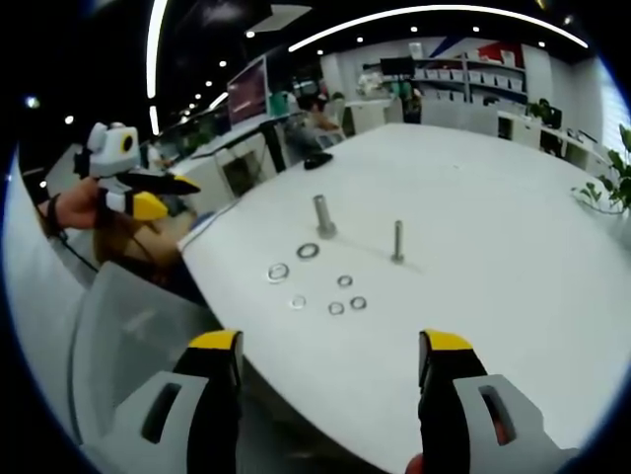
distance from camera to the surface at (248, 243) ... 37.5 cm.
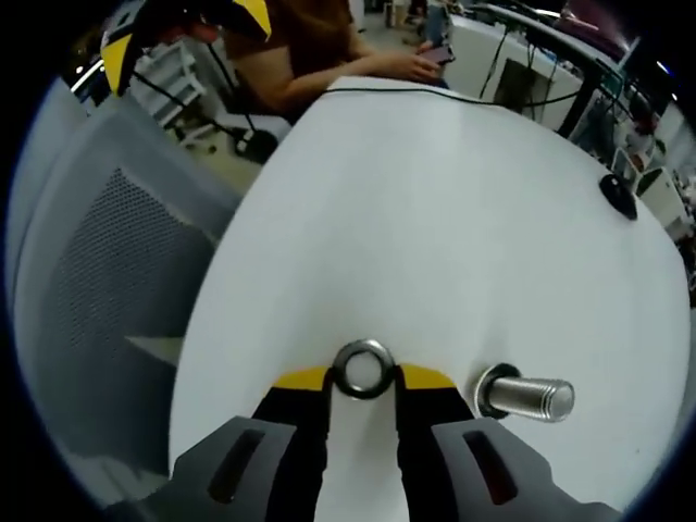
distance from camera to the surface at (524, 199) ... 16.5 cm.
